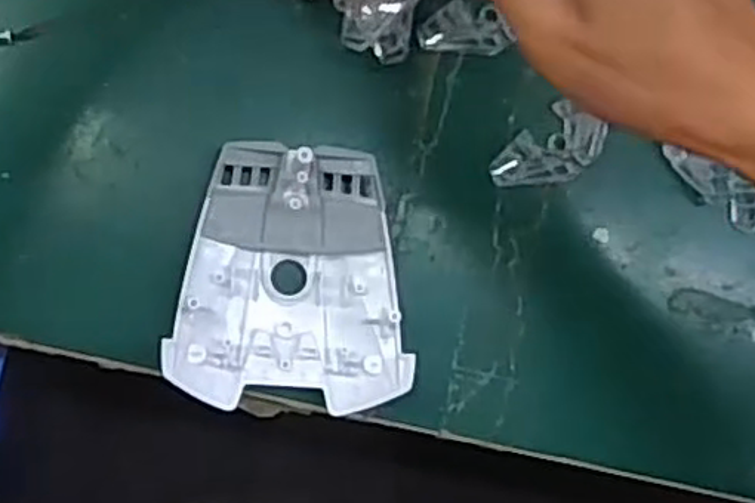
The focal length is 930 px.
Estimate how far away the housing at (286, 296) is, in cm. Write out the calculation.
Endpoints: (327, 147), (327, 414)
Real span ≈ 11.4 cm
Span in the image = 414 - 147 = 267 px
Distance = focal length · real span / span in the image = 930 · 11.4 / 267 = 39.7 cm
